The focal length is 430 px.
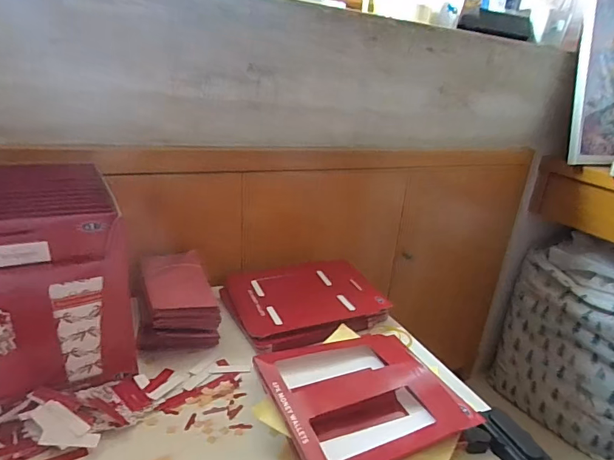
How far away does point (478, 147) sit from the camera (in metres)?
1.15

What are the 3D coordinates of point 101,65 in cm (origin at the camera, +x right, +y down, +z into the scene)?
(-29.9, -23.6, 70.0)

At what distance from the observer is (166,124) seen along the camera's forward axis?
78.1 cm

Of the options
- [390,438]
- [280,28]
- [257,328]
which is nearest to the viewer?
[390,438]

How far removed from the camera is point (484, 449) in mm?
510

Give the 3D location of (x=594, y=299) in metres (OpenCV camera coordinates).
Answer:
(0.783, 0.192, 1.105)

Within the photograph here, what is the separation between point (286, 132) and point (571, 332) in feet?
3.17

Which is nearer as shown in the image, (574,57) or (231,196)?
(231,196)

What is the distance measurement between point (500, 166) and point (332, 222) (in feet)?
1.68

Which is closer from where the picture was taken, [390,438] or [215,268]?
[390,438]

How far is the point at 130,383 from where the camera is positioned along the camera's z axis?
577 millimetres

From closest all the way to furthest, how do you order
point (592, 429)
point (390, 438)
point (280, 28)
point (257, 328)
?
point (390, 438) → point (257, 328) → point (280, 28) → point (592, 429)

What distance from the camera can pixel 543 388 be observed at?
1.23m

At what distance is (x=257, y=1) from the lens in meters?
0.75

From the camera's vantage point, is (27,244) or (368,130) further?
(368,130)

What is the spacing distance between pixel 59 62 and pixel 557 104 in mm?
1131

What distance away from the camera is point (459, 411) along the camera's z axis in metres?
0.50

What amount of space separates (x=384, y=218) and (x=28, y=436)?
2.614 ft

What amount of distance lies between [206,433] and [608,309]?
3.558 ft

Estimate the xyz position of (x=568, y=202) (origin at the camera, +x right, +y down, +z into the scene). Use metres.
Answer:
(0.748, -0.072, 1.197)

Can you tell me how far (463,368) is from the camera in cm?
142.5

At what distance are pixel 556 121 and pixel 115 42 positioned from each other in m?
1.07

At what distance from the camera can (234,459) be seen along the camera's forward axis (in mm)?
488
